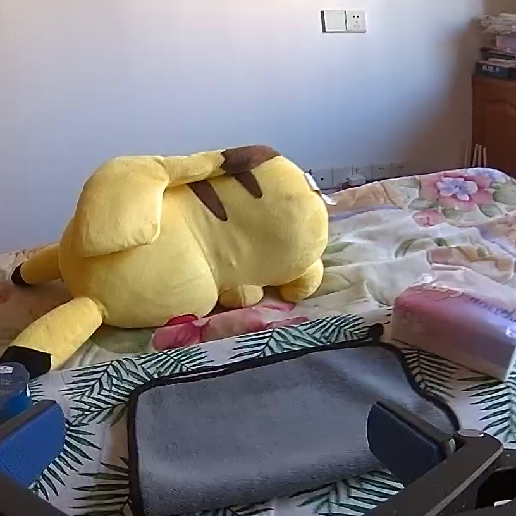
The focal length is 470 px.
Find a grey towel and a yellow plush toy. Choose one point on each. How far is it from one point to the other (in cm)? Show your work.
Grey towel: pixel (234, 435), depth ≈ 39.3 cm
Yellow plush toy: pixel (164, 238), depth ≈ 56.6 cm
Difference across the image ≈ 20.5 cm
Depth difference = 56.6 - 39.3 = 17.3 cm
Total distance = sqrt(difference across the image^2 + depth difference^2) = sqrt(20.5^2 + 17.3^2) = 26.8 cm
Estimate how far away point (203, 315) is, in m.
0.616
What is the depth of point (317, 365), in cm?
46.4
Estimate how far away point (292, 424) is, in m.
0.398
